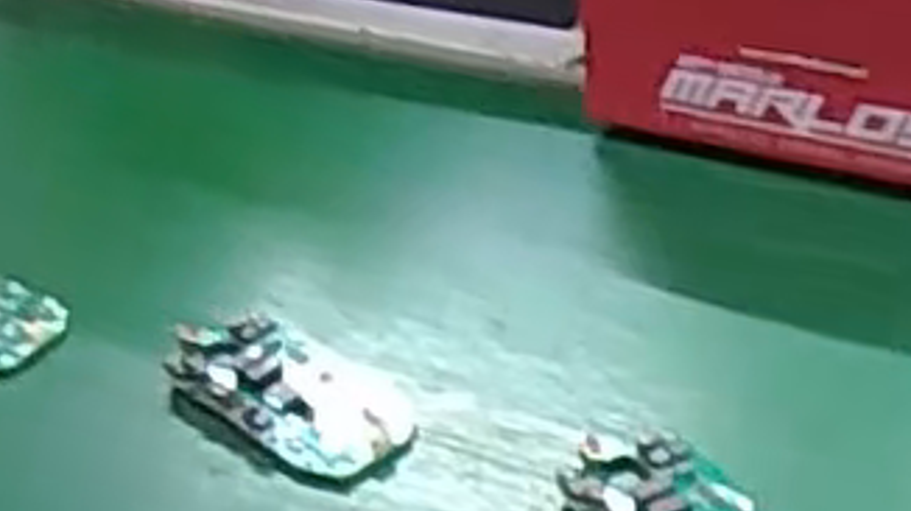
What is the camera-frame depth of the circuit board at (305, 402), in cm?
60.1
